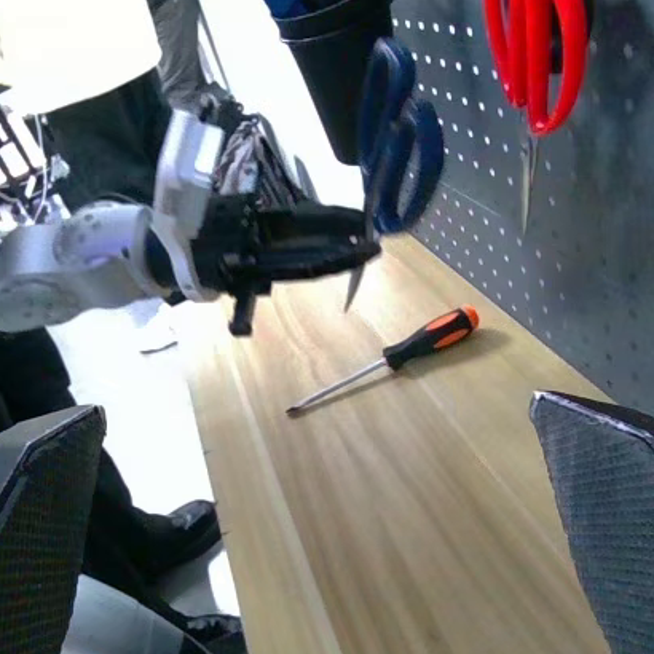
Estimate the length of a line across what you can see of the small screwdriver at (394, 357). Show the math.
Physical size ≈ 17.8 cm
Endpoints: (289, 414), (477, 314)
Apparent size = √((477 - 289)² + (414 - 314)²) = 213 px
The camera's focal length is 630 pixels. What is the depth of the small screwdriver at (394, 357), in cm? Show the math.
Depth = focal length × physical size / apparent size = 630 × 17.8 / 213 = 52.6 cm
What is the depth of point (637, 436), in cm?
7.6
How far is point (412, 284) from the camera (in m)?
0.632
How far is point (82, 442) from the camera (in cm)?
9.3
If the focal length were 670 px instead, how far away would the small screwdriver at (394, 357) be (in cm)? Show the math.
Depth = focal length × physical size / apparent size = 670 × 17.8 / 213 = 56.0 cm
